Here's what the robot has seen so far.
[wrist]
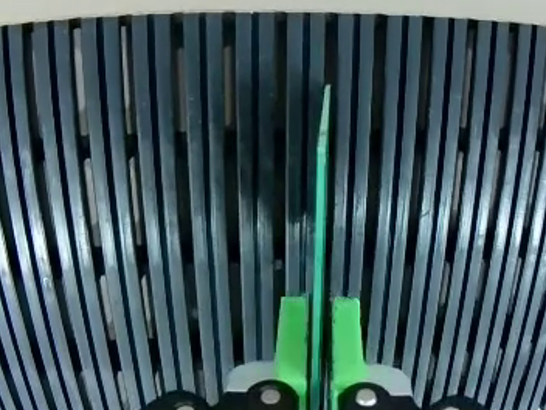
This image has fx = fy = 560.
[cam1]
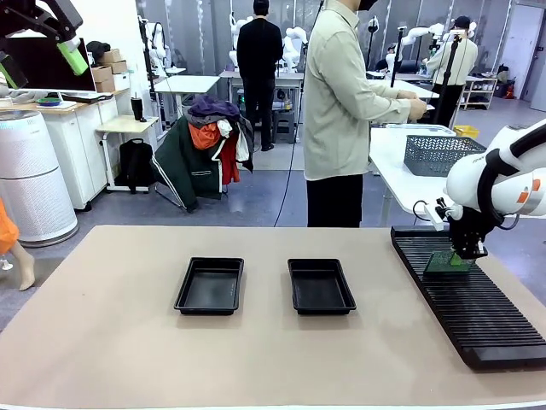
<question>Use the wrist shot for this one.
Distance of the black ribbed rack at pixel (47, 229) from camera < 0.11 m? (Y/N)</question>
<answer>N</answer>
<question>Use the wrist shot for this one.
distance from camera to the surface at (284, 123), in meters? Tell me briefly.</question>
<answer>Looks like 0.18 m.</answer>
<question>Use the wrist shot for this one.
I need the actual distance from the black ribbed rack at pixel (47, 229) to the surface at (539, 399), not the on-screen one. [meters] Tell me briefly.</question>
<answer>Close to 0.23 m.</answer>
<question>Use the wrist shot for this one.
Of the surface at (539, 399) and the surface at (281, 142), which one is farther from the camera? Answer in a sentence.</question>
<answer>The surface at (539, 399) is deeper.</answer>
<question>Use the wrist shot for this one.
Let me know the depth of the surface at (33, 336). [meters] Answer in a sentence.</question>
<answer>That's 0.20 m.</answer>
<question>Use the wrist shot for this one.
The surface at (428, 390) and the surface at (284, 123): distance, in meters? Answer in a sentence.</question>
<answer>The distance is about 0.13 m.</answer>
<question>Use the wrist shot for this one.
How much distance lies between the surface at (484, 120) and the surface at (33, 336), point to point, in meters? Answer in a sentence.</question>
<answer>I'd say 0.19 m.</answer>
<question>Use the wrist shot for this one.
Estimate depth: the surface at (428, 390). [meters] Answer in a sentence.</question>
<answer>It's 0.23 m away.</answer>
